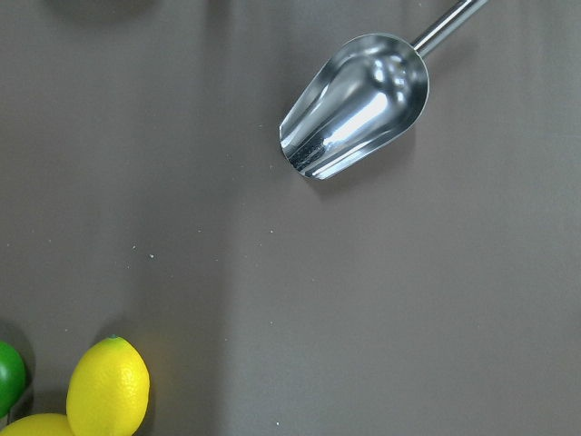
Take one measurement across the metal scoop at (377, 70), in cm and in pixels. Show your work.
Physical size: about 9.1 cm
Edge pixels: (348, 41), (420, 113)
Size in pixels = sqrt((420 - 348)^2 + (113 - 41)^2) = 102 px
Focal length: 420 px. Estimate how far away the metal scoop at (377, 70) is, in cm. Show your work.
Distance = focal length * physical size / size in pixels = 420 * 9.1 / 102 = 37.5 cm
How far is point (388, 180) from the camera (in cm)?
40.9
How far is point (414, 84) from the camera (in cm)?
38.0
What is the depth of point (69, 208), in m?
0.406
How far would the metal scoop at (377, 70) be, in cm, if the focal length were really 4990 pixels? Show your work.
Distance = focal length * physical size / size in pixels = 4990 * 9.1 / 102 = 445.2 cm
